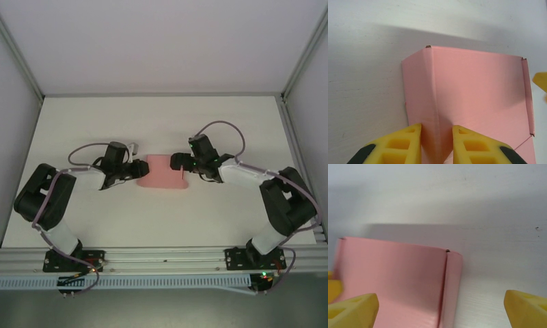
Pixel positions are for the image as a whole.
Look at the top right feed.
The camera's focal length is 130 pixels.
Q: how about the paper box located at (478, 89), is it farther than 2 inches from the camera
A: yes
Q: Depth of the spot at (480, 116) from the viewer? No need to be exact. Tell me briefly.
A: The camera is 4 inches from the spot at (480, 116).
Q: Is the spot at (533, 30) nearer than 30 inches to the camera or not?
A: yes
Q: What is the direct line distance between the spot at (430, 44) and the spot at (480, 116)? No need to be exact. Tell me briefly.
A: The distance is about 3 inches.
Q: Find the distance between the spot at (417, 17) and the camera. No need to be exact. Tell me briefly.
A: Approximately 5 inches.
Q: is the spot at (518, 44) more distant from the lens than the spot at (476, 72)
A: yes
